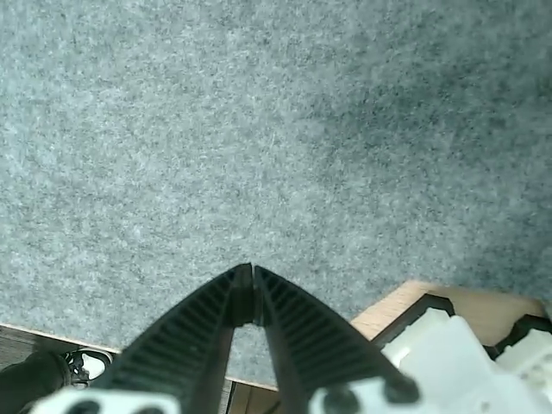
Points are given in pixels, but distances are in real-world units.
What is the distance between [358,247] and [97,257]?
0.496ft

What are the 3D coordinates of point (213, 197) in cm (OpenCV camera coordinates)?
(-3.3, -0.5, 21.1)

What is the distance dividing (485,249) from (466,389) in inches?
2.70

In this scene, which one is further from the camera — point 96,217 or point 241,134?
point 96,217

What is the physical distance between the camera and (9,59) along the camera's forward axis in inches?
7.95

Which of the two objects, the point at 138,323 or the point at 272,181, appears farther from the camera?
the point at 138,323

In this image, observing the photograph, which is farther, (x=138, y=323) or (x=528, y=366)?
(x=138, y=323)

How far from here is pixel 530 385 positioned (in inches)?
7.96

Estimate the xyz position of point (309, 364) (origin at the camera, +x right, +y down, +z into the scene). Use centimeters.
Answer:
(0.8, 3.5, 8.6)

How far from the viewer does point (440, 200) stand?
0.646 ft

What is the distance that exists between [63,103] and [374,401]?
0.206 m

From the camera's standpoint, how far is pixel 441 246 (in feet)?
0.664

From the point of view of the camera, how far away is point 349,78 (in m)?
0.186

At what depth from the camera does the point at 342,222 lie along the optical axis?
207mm

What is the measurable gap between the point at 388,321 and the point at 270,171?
11.2cm

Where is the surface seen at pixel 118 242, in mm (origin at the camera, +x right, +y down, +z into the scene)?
(-90, 20, 226)

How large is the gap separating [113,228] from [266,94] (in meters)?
0.116

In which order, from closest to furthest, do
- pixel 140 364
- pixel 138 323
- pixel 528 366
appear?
pixel 140 364, pixel 528 366, pixel 138 323

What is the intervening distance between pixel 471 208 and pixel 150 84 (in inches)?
6.83

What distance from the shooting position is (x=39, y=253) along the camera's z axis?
0.233 m

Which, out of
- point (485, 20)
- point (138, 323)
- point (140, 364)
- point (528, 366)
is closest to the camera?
point (140, 364)

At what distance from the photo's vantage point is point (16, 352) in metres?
1.039

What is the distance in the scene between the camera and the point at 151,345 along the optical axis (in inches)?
3.61
